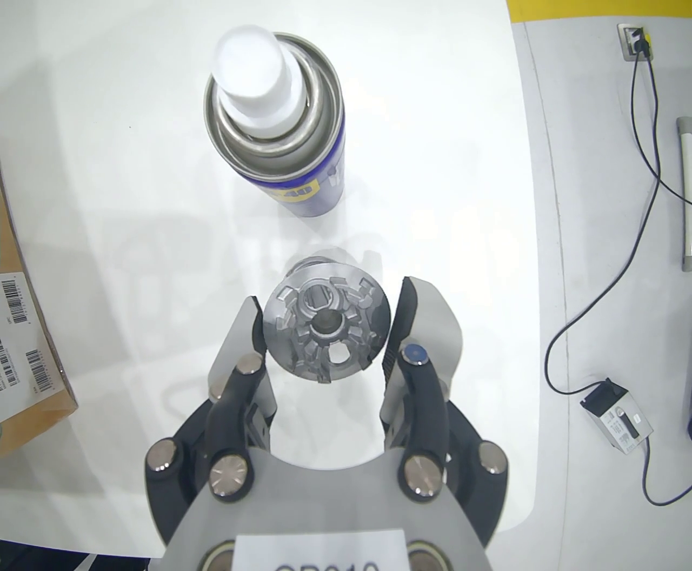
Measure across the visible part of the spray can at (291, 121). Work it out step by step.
Real span ≈ 4.2 cm
Endpoints: (205, 121), (344, 121)
Span in pixels = 344 − 205 = 139 px
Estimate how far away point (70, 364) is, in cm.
20.5
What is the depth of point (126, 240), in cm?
18.3
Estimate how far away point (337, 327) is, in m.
0.100
